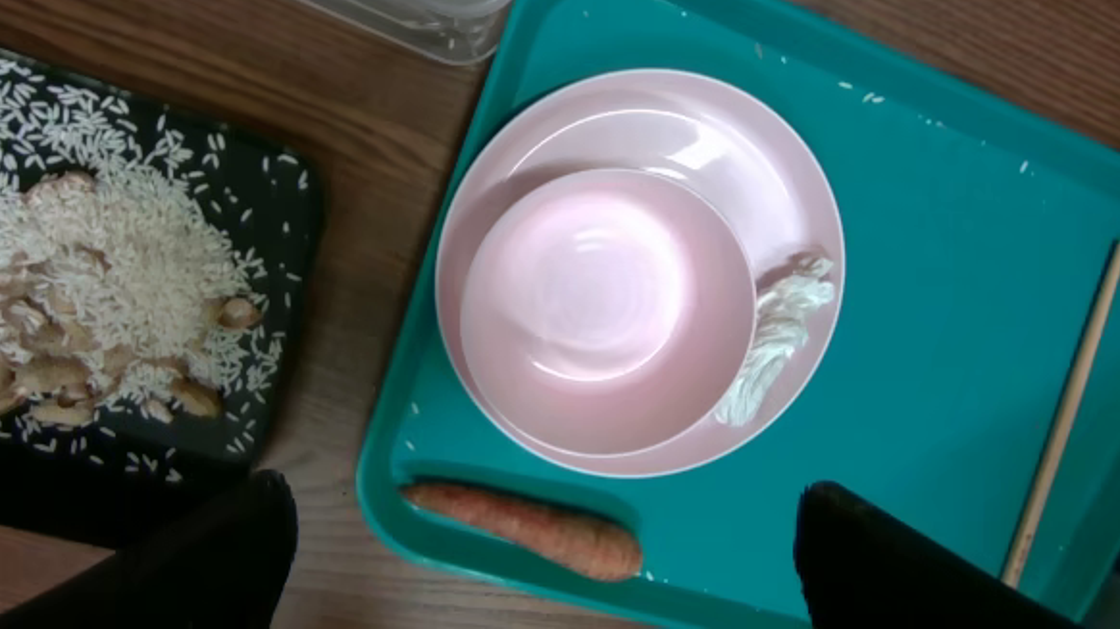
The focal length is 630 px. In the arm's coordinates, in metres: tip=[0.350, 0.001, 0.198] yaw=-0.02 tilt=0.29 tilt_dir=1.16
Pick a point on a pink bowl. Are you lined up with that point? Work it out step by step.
Pink bowl: at (609, 301)
Spot straight below the gripper: (496, 280)
Gap right in the image: about 0.052 m
Gap up in the image: about -0.010 m
Image right, in the arm's axes = (cos(yaw), sin(yaw)) = (cos(-0.02), sin(-0.02)) = (1.000, -0.020)
Image up, in the arm's axes = (-sin(yaw), cos(yaw)) = (0.020, 1.000)
Move = gap right * image right + gap up * image up = 0.052 * (1.000, -0.020) + (-0.010) * (0.020, 1.000) = (0.052, -0.011) m
New position = tip + move = (0.350, 0.001) + (0.052, -0.011) = (0.402, -0.010) m
Length of the move = sqrt(0.052^2 + (-0.011)^2) = 0.053 m
Lined up (within 0.02 m)? 0.053 >= 0.02, so no
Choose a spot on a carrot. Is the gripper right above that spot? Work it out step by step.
Carrot: at (566, 535)
Spot straight below the gripper: (496, 280)
Gap right in the image: about 0.034 m
Gap up in the image: about -0.125 m
Image right, in the arm's axes = (cos(yaw), sin(yaw)) = (cos(-0.02), sin(-0.02)) = (1.000, -0.020)
Image up, in the arm's axes = (-sin(yaw), cos(yaw)) = (0.020, 1.000)
Move = gap right * image right + gap up * image up = 0.034 * (1.000, -0.020) + (-0.125) * (0.020, 1.000) = (0.032, -0.126) m
New position = tip + move = (0.350, 0.001) + (0.032, -0.126) = (0.382, -0.125) m
Length of the move = sqrt(0.032^2 + (-0.126)^2) = 0.130 m
Lined up (within 0.02 m)? 0.130 >= 0.02, so no
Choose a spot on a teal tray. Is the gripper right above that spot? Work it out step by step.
Teal tray: at (990, 202)
Spot straight below the gripper: (496, 280)
Gap right in the image: about 0.246 m
Gap up in the image: about 0.037 m
Image right, in the arm's axes = (cos(yaw), sin(yaw)) = (cos(-0.02), sin(-0.02)) = (1.000, -0.020)
Image up, in the arm's axes = (-sin(yaw), cos(yaw)) = (0.020, 1.000)
Move = gap right * image right + gap up * image up = 0.246 * (1.000, -0.020) + 0.037 * (0.020, 1.000) = (0.247, 0.032) m
New position = tip + move = (0.350, 0.001) + (0.247, 0.032) = (0.597, 0.033) m
Length of the move = sqrt(0.247^2 + 0.032^2) = 0.249 m
Lined up (within 0.02 m)? 0.249 >= 0.02, so no
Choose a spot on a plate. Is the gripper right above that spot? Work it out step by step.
Plate: at (668, 122)
Spot straight below the gripper: (496, 280)
Gap right in the image: about 0.075 m
Gap up in the image: about 0.072 m
Image right, in the arm's axes = (cos(yaw), sin(yaw)) = (cos(-0.02), sin(-0.02)) = (1.000, -0.020)
Image up, in the arm's axes = (-sin(yaw), cos(yaw)) = (0.020, 1.000)
Move = gap right * image right + gap up * image up = 0.075 * (1.000, -0.020) + 0.072 * (0.020, 1.000) = (0.076, 0.070) m
New position = tip + move = (0.350, 0.001) + (0.076, 0.070) = (0.426, 0.071) m
Length of the move = sqrt(0.076^2 + 0.070^2) = 0.103 m
Lined up (within 0.02 m)? 0.103 >= 0.02, so no
